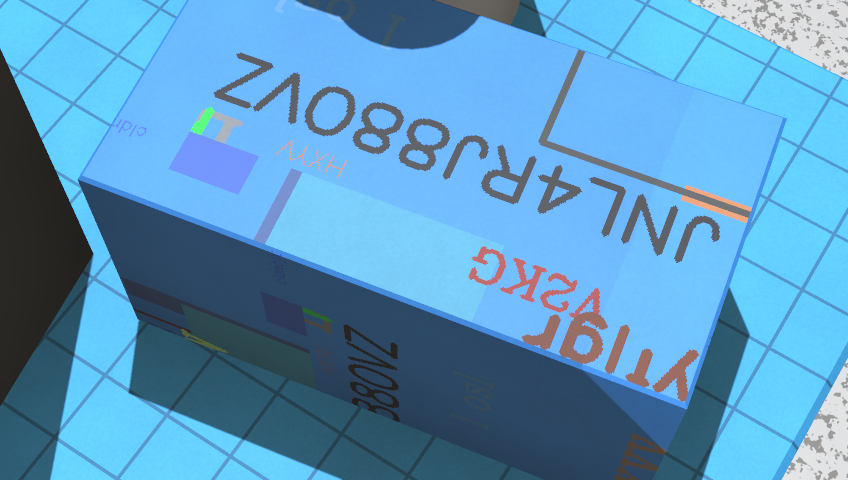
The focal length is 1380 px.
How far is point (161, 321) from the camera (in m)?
0.33
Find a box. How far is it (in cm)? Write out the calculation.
Pixel: (435, 220)
Edges: (119, 111), (718, 317)
Size in the image = sqrt((718 - 119)^2 + (317 - 111)^2) = 633 px
Physical size: about 12.6 cm
Depth = focal length * physical size / size in the image = 1380 * 12.6 / 633 = 27.5 cm
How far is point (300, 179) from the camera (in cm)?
27.5
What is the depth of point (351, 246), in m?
0.27
